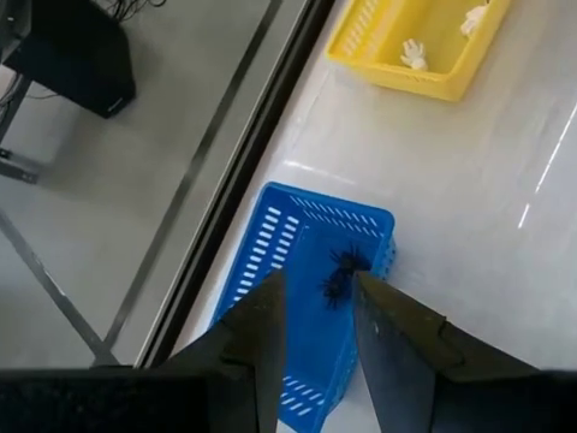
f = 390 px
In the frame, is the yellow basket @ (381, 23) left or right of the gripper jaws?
Right

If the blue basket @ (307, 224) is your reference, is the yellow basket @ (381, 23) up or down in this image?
Up

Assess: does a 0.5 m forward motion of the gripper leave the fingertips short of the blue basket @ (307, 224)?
No

